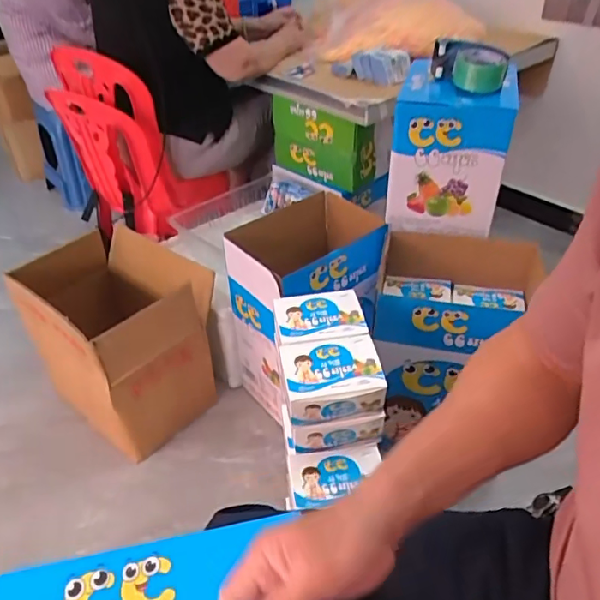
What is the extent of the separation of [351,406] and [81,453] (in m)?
0.805

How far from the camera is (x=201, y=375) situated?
1.265 metres

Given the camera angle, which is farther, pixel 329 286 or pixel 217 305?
pixel 217 305

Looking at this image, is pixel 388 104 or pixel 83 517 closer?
pixel 83 517

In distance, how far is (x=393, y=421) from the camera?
3.668 ft

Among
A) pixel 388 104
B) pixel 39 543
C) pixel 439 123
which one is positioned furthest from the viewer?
pixel 388 104

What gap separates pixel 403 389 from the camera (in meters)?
1.097

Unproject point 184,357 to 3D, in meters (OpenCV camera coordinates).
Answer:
(-0.259, 0.130, 1.200)

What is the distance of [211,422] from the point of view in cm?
131.1

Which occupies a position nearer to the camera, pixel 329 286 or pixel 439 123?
pixel 439 123

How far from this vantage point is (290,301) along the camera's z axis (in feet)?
2.919

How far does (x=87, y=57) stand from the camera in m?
1.215

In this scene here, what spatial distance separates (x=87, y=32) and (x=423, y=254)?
130.9cm

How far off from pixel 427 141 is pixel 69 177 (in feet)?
4.371

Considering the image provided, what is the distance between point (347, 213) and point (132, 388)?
66.0cm

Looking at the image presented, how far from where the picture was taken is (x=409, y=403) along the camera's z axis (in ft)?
3.660

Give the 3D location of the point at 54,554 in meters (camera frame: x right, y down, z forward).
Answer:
(-0.499, 0.516, 1.084)

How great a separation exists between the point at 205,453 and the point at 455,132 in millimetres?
882

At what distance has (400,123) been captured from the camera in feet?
3.314

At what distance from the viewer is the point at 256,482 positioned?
122.9 centimetres

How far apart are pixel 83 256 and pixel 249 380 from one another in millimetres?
510

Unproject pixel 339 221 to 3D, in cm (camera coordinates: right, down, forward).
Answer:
(10.1, -19.8, 134.8)

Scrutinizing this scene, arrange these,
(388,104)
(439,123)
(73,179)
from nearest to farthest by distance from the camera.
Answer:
(439,123)
(388,104)
(73,179)
